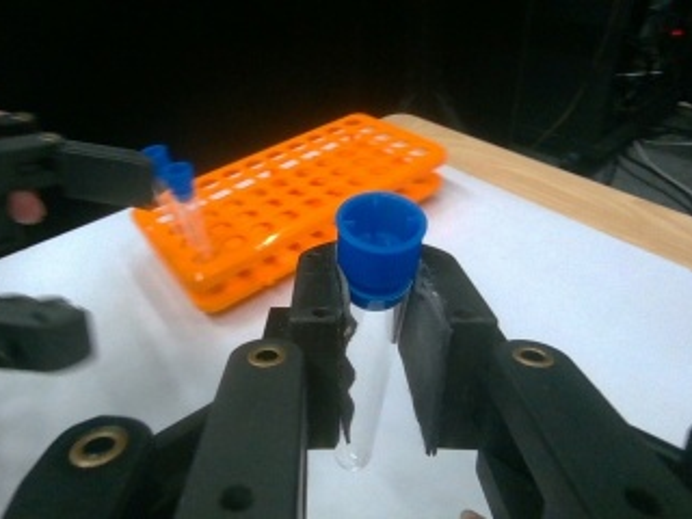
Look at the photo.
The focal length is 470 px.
how far away is the blue-capped tube at pixel column 373, row 325 from the camera in this shot
In millimetres, please.
93mm
Need depth of the spot at column 485, row 100 from the camera. In millimetres, please.
1467mm
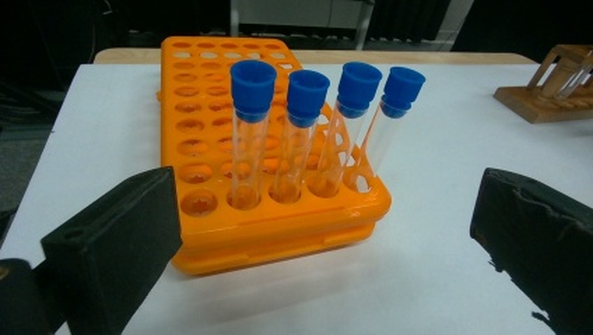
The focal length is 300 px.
how far away is the orange tube rack at pixel column 210, row 150 from the camera in this shot
In millimetres, please.
183mm
Need depth of the spot at column 200, row 140 from the camera. In millimetres, please.
189mm
